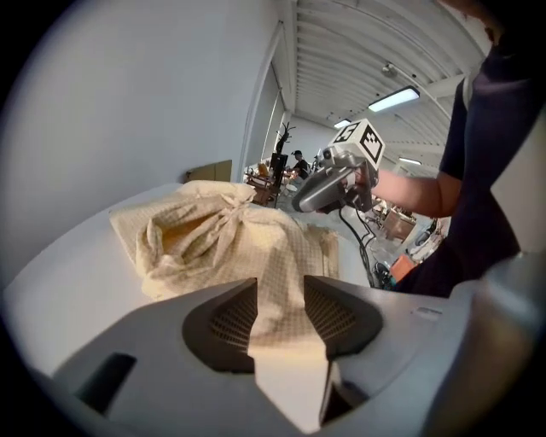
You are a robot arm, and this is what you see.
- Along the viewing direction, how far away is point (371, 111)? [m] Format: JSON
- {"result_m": 2.134}
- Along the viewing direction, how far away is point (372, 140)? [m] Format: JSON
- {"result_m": 0.163}
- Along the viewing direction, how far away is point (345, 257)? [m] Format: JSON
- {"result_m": 0.244}
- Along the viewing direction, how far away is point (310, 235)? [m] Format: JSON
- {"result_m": 0.242}
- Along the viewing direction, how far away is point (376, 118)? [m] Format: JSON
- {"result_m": 2.294}
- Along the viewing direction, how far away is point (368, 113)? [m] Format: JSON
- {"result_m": 2.296}
